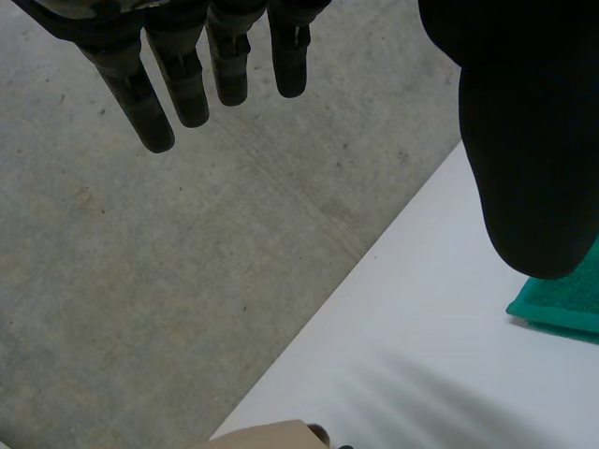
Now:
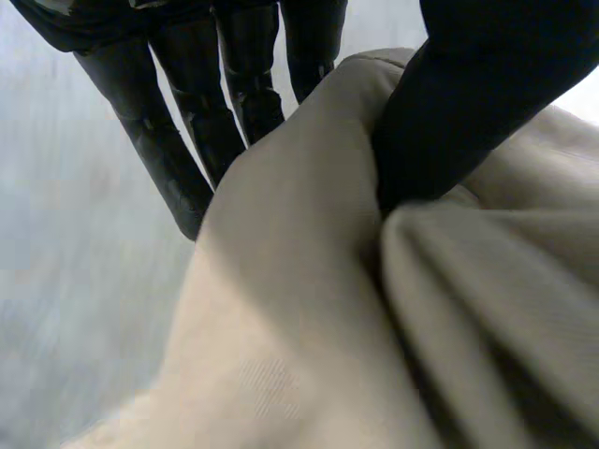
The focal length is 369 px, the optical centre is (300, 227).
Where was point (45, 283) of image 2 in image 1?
[25, 280]
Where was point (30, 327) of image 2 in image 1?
[7, 314]
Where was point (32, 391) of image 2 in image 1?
out of view
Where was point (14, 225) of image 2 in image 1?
[8, 229]
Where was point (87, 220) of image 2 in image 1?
[69, 233]
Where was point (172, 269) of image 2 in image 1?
[133, 285]
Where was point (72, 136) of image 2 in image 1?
[69, 160]
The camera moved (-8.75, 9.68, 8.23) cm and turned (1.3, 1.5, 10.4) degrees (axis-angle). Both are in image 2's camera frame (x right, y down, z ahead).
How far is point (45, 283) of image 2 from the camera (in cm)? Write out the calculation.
Same point in image 1: (25, 280)
Lens distortion: small
Without the rotation = (25, 280) rotated by (-1.3, -1.5, -10.4) degrees = (24, 341)
Parallax in y = 341 − 283 = 58 px
Pixels from centre = 341 − 227 = 114 px
Depth = (focal length × move down − pixels from centre × move ahead) ÷ parallax = (369 × 9.68 − 114 × 8.23) ÷ 58 = (3571.92 − 938.22) ÷ 58 = 2633.7 ÷ 58 = 45.4 cm
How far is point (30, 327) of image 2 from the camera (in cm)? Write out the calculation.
Same point in image 1: (7, 314)
Lens distortion: small
Without the rotation = (7, 314) rotated by (-1.3, -1.5, -10.4) degrees = (11, 379)
Parallax in y = 379 − 327 = 52 px
Pixels from centre = 379 − 227 = 152 px
Depth = (focal length × move down − pixels from centre × move ahead) ÷ parallax = (369 × 9.68 − 152 × 8.23) ÷ 52 = (3571.92 − 1250.96) ÷ 52 = 2320.96 ÷ 52 = 44.6 cm
